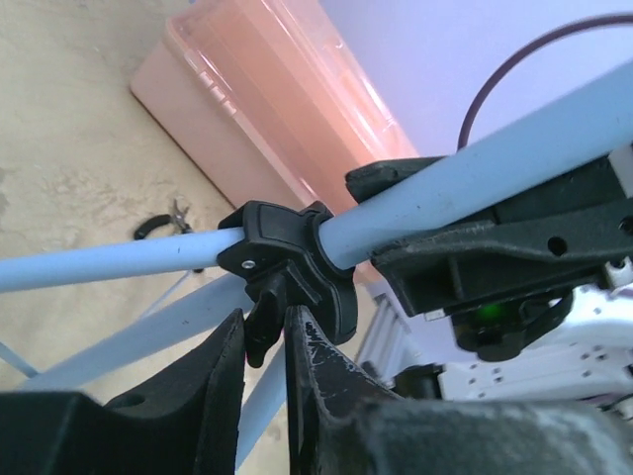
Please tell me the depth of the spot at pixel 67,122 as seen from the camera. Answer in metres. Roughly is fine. 0.43 m.
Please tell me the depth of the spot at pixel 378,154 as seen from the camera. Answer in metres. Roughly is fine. 0.51 m.
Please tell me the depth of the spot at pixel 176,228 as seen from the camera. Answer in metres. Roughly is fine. 0.49 m.
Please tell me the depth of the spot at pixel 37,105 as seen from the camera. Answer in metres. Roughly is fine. 0.41 m.
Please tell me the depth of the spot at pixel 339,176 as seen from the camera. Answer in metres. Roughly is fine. 0.53 m.
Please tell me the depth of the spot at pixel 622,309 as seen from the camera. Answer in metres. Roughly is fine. 0.34 m.
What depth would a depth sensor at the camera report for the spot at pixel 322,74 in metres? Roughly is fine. 0.47 m.
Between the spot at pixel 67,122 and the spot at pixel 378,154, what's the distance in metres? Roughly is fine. 0.34 m.
